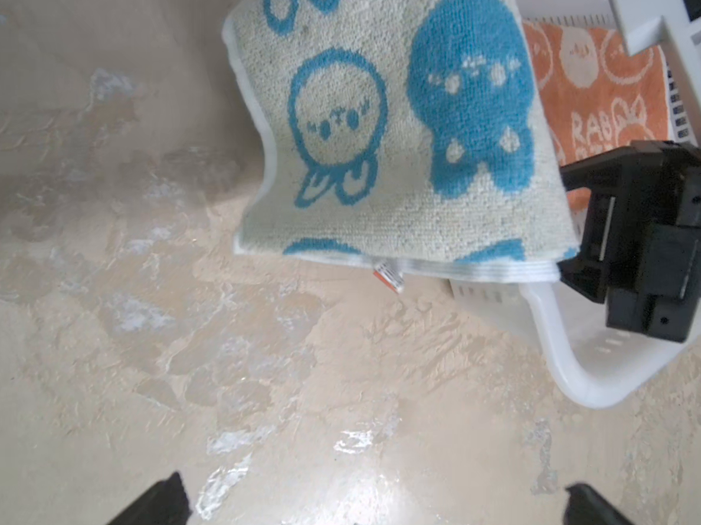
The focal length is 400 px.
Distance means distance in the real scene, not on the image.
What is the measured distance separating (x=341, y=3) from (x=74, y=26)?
12.5 centimetres

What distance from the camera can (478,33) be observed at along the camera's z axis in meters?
0.135

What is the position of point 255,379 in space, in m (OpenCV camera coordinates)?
(-0.050, 0.059, 0.211)

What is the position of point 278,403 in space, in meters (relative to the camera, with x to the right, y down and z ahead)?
(-0.039, 0.072, 0.215)

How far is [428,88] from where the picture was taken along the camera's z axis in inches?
5.69

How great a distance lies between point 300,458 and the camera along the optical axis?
21.7 cm

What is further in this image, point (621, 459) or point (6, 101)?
point (621, 459)

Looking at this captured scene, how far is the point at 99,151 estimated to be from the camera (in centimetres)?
19.2

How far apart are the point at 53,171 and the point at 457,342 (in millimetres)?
237

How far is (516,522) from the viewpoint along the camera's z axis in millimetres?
278

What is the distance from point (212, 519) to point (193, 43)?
22.6 centimetres

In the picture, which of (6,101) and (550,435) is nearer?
(6,101)

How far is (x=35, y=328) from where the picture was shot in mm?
176

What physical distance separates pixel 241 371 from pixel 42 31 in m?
0.169

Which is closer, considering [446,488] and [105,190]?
[105,190]

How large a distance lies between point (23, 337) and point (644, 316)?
0.853 feet

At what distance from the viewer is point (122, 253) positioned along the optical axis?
0.628 ft

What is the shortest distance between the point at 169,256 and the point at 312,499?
145mm

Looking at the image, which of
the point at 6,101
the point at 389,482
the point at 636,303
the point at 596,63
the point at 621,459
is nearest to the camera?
the point at 636,303

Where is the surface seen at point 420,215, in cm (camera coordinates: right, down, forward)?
(2.4, -1.5, 13.8)

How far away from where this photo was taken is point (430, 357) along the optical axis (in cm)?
25.8

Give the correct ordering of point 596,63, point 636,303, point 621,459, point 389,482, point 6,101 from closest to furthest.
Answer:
1. point 636,303
2. point 6,101
3. point 389,482
4. point 596,63
5. point 621,459

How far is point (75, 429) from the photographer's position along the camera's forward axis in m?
0.178
